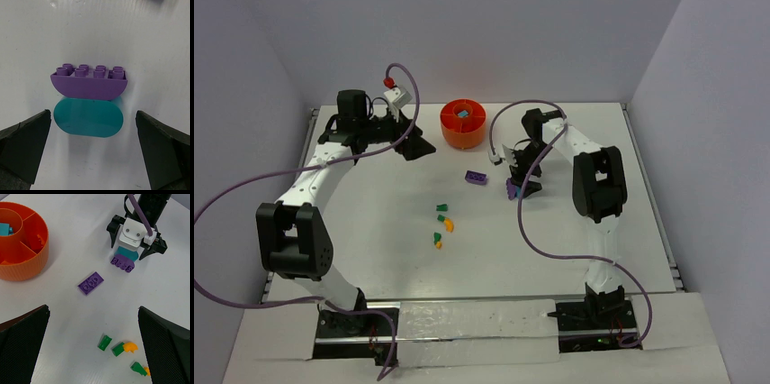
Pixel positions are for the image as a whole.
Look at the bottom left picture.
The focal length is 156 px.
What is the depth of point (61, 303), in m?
0.367
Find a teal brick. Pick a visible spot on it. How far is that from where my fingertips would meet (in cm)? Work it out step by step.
Where the fingertips would meet: pixel (92, 308), depth ≈ 14.9 cm
Teal brick: pixel (127, 255), depth ≈ 42.7 cm
Ahead = object depth - fingertip depth = 42.7 - 14.9 = 27.8 cm
Right of the fingertips ≈ 8.4 cm
Down from the fingertips ≈ -11.4 cm
Total distance = √(ahead² + right² + down²) = √(27.8² + 8.4² + (-11.4)²) = 31.2 cm
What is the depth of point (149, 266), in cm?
47.6
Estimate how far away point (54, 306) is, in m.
0.360
